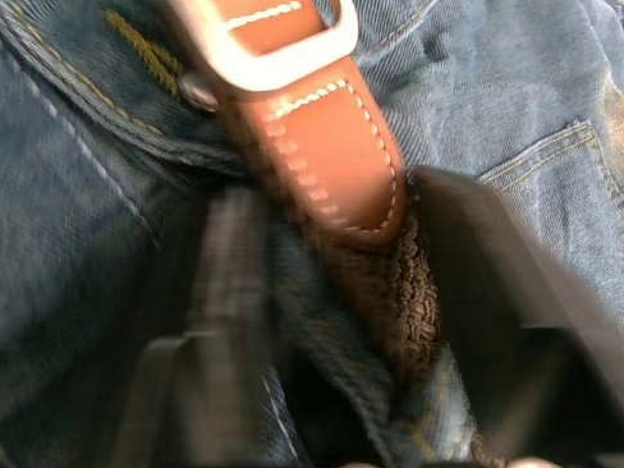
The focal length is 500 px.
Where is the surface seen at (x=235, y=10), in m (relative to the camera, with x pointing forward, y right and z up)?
(0.089, -0.014, 0.041)

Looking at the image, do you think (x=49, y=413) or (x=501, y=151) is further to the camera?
(x=501, y=151)

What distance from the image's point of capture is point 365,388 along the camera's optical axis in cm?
9.0

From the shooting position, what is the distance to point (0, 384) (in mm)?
72

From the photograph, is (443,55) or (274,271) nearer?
(274,271)

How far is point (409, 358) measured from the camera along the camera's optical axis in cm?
9.2

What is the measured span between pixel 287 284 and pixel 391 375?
0.081 ft

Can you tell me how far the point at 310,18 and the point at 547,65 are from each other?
0.206m

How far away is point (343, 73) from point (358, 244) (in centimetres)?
3.4

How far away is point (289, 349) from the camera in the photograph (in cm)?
9.1

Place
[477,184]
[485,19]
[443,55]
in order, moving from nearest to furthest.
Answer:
[477,184], [443,55], [485,19]

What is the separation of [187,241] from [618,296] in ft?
0.771

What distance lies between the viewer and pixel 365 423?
8.9cm

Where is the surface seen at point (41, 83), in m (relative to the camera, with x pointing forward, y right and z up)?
(0.084, -0.047, 0.026)

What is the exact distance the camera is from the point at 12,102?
0.080 meters

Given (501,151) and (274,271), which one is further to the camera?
(501,151)

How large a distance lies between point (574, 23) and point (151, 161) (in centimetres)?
26.0

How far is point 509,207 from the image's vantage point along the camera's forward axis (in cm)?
8.1

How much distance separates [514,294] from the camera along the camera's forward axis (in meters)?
0.065

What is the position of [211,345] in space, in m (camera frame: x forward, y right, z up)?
(0.061, -0.012, -0.013)

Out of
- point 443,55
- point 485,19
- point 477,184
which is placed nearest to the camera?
point 477,184

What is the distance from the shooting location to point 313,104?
0.308 ft

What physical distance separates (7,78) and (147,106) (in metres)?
0.024
